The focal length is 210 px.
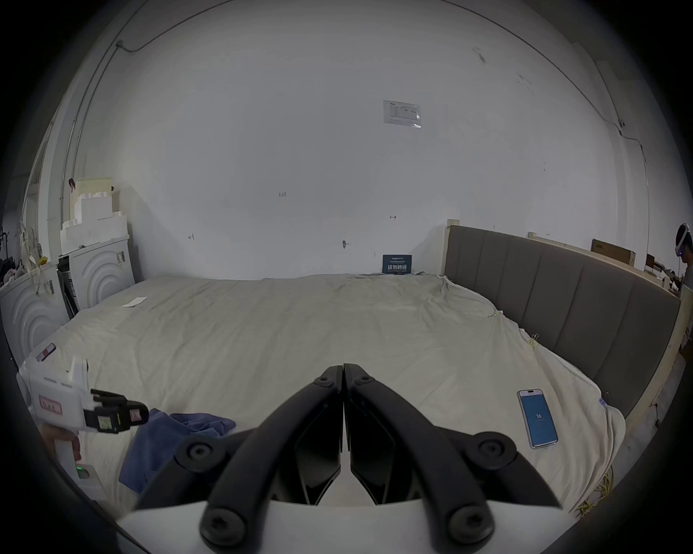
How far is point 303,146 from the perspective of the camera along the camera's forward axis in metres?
0.947

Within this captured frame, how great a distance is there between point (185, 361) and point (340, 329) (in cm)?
45.4

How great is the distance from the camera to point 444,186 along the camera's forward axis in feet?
3.417

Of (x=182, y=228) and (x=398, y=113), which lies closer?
(x=398, y=113)

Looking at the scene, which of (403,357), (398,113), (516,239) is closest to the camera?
(403,357)

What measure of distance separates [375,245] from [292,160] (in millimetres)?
658

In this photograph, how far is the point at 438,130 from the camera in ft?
3.060

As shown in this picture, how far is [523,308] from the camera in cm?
49.0

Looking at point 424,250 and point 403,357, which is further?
point 424,250

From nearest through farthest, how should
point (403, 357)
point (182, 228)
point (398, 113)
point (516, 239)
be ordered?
point (403, 357), point (516, 239), point (398, 113), point (182, 228)

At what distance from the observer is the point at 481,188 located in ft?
3.432

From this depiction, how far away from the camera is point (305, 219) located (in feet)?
3.509

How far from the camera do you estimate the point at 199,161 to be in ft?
2.988

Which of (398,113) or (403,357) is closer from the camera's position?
(403,357)

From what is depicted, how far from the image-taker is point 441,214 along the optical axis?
3.580 ft

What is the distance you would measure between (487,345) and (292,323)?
0.584 metres

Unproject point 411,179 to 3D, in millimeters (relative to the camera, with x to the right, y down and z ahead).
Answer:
(359, -547, 1027)

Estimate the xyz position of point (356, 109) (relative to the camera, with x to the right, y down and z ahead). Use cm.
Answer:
(5.5, -93.3, 89.0)

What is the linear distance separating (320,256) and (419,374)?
33.72 inches

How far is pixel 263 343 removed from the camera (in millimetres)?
517

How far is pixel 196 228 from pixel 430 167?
1451mm

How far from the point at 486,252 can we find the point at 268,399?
2.868 ft

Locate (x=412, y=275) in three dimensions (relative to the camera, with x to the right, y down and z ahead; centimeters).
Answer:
(35.3, -1.4, 107.6)
